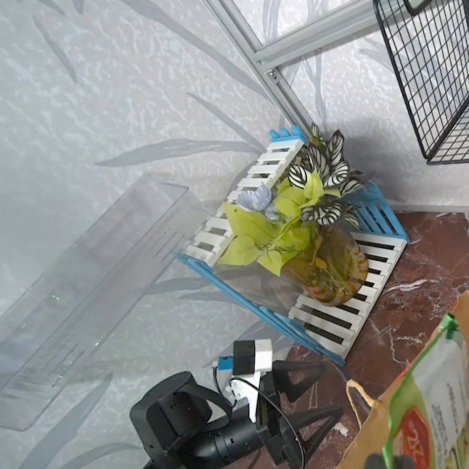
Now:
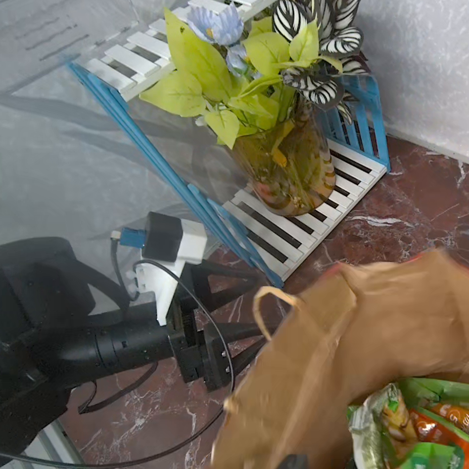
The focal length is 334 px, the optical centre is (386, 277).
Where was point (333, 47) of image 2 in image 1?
[331, 182]
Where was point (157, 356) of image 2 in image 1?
[255, 447]
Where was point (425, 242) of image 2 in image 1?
[451, 292]
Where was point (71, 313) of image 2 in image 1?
[199, 422]
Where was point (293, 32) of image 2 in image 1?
[303, 182]
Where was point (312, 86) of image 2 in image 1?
[323, 213]
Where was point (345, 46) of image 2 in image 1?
[338, 178]
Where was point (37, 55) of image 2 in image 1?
[159, 259]
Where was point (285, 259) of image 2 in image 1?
[342, 341]
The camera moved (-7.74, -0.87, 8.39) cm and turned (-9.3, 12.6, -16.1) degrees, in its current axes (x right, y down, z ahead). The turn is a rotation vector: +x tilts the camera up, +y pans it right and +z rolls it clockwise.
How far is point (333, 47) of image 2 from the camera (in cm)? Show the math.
Match in image 1: (331, 182)
Lens distortion: small, but non-square pixels can throw off triangulation
Estimated depth: about 36.7 cm
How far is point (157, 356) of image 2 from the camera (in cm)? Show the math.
Match in image 1: (255, 447)
Lens distortion: small, but non-square pixels can throw off triangulation
Estimated depth: about 32.4 cm
